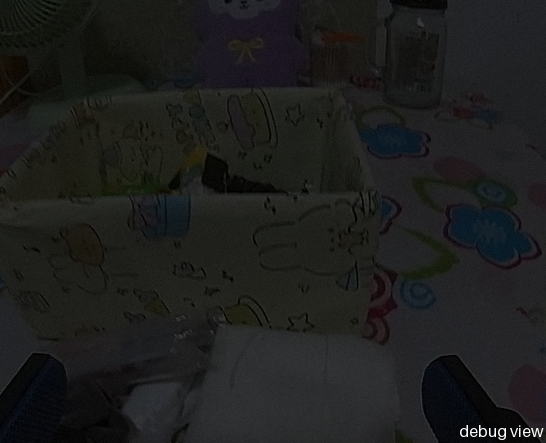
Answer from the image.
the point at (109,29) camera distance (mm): 649
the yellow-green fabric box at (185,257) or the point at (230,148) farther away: point at (230,148)
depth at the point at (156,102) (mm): 321
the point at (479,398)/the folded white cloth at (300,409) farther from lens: folded white cloth at (300,409)
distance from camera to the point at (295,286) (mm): 221
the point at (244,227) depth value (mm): 201
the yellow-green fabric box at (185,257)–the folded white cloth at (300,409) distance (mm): 85
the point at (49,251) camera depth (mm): 208
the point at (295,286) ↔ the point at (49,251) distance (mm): 120
